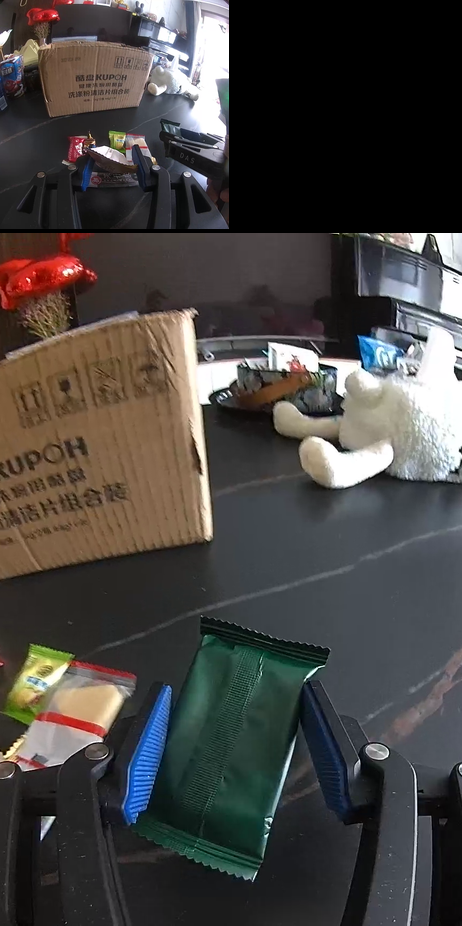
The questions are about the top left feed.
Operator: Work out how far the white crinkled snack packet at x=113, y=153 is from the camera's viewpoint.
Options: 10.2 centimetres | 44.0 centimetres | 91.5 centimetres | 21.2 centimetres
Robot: 10.2 centimetres
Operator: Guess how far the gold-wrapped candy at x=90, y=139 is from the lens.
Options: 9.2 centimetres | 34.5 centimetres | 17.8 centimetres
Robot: 17.8 centimetres
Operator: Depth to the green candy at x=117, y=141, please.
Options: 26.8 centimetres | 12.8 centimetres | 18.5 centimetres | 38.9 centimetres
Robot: 18.5 centimetres
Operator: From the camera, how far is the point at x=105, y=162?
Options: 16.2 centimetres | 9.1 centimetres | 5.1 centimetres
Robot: 9.1 centimetres
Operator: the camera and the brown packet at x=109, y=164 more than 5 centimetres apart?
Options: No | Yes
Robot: Yes
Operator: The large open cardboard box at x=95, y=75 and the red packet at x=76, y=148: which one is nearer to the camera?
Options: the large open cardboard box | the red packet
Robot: the red packet
